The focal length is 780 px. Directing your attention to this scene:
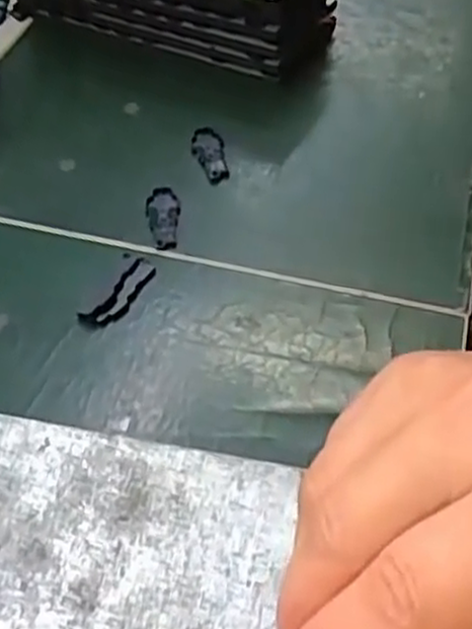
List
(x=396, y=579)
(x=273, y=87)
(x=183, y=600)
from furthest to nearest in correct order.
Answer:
(x=273, y=87) → (x=183, y=600) → (x=396, y=579)

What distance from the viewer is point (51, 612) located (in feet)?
0.79

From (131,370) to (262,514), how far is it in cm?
9.4

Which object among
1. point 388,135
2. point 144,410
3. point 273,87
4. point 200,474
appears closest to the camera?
point 200,474

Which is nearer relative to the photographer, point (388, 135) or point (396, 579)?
point (396, 579)

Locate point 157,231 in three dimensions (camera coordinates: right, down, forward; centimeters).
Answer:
(-3.8, -4.0, 37.6)

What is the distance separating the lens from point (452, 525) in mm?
173

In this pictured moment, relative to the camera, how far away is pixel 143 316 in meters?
0.34

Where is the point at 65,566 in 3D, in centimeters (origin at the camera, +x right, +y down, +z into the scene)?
(-5.3, 7.7, 24.8)

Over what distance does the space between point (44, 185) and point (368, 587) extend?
287mm

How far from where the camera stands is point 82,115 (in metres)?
0.44

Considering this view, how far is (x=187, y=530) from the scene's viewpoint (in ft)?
0.83

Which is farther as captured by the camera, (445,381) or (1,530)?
(1,530)

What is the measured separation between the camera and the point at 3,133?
1.380ft

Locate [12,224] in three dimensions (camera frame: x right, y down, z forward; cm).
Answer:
(-11.2, -4.5, 38.3)

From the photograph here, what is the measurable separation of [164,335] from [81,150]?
0.14m

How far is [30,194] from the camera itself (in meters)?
0.40

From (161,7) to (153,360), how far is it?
0.23 metres

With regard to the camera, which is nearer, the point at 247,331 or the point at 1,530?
the point at 1,530

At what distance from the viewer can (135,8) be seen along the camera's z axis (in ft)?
1.48

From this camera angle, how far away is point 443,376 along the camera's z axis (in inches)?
7.61

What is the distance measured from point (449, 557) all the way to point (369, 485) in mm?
24

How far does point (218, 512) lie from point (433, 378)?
0.312 feet
